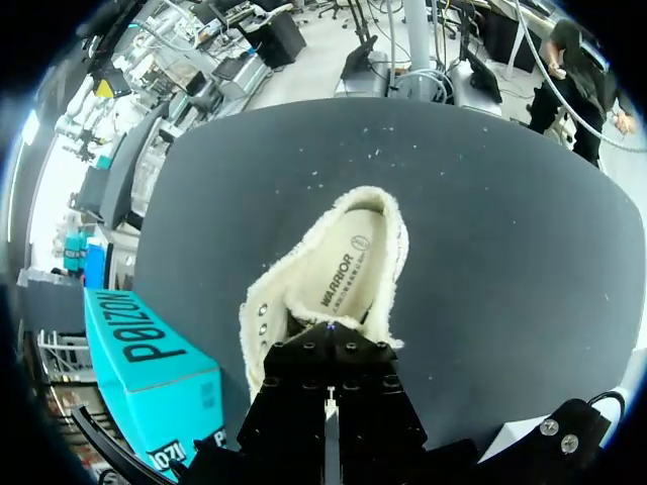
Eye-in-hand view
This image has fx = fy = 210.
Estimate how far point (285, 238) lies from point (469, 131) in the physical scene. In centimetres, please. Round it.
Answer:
~26 cm
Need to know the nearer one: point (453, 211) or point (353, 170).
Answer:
point (453, 211)
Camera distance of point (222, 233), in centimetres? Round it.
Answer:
~27 cm
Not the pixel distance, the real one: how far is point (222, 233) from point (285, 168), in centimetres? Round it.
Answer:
~13 cm
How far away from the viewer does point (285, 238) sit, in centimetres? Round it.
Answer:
~24 cm
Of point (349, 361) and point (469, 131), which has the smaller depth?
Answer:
point (349, 361)
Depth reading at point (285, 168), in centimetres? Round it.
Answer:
~26 cm
